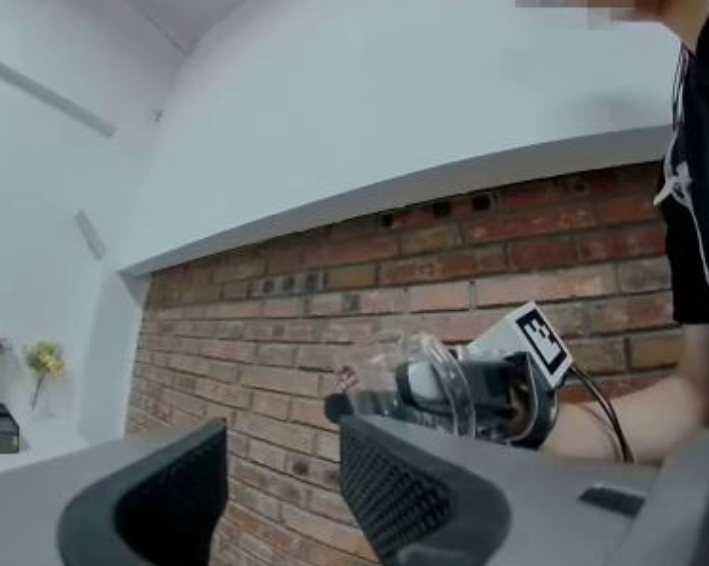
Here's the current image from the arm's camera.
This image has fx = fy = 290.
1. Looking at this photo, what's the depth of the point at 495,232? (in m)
0.520 m
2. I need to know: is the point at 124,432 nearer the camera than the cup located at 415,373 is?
No
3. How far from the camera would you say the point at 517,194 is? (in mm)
518 mm
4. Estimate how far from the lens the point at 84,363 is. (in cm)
75.6 cm
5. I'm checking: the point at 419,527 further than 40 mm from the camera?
Yes
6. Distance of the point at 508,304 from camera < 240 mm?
No
